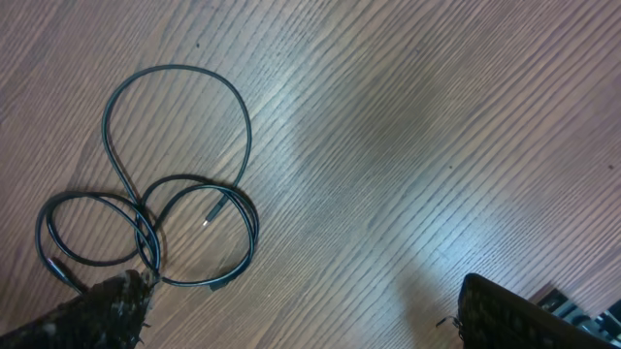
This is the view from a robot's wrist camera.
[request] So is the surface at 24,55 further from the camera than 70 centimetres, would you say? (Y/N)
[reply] N.
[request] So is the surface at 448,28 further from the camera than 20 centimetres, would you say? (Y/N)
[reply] Y.
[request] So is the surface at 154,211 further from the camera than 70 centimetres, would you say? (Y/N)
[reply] N.
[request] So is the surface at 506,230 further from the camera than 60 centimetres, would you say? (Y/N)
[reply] N.
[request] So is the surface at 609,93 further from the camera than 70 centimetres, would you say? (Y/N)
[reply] N.
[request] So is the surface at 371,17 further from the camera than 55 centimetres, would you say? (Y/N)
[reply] N.
